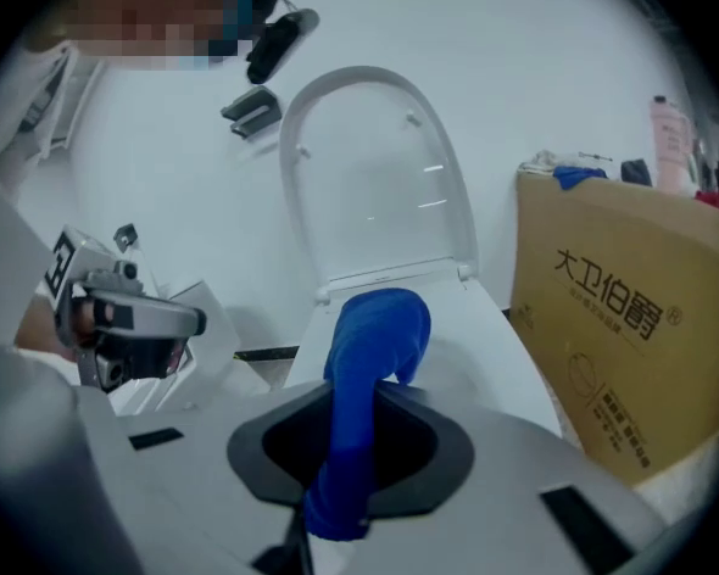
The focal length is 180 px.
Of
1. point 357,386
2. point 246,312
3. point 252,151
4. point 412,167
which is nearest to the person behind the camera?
point 357,386

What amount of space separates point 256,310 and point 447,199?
882 millimetres

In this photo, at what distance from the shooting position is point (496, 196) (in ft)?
1.689

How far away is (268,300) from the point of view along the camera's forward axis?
78.2 centimetres

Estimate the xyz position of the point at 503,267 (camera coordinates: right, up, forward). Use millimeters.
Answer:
(573, 82, 627)

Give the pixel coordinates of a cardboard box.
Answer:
(623, 306)

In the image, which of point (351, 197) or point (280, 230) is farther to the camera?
point (280, 230)

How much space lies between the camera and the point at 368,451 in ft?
0.262

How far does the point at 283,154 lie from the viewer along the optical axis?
0.344m

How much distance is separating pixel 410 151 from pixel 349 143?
0.135 meters

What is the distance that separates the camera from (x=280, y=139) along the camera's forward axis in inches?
12.90

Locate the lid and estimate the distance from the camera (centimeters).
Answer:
(374, 174), 36.8 centimeters

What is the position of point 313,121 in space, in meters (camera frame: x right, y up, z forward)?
(-0.103, 0.388, 0.336)

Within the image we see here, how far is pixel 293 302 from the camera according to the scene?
0.777 m

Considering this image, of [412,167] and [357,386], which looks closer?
[357,386]

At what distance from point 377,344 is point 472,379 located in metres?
0.186

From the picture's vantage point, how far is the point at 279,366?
0.940 metres

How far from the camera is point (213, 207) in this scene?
59.2 cm

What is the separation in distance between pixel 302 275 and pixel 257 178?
15.82 inches
